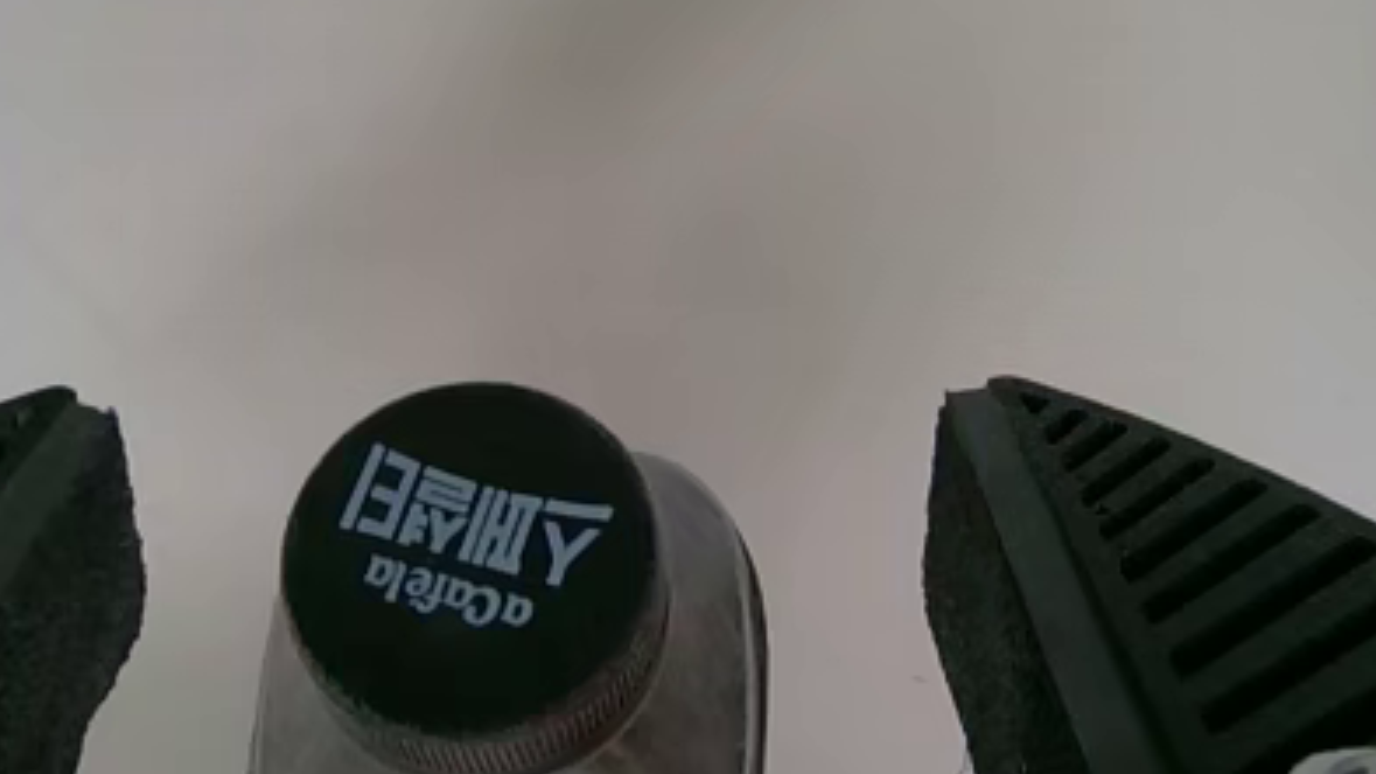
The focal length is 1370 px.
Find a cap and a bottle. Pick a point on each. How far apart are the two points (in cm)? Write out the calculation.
Cap: pixel (470, 576), depth ≈ 13.7 cm
Bottle: pixel (509, 691), depth ≈ 13.2 cm
Difference across the image ≈ 1.1 cm
Depth difference = 13.7 − 13.2 = 0.5 cm
Straight-line distance = √(difference across the image² + depth difference²) = √(1.1² + 0.5²) = 1.2 cm
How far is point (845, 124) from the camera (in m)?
0.372
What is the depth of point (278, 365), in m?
0.337
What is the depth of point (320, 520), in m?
0.141
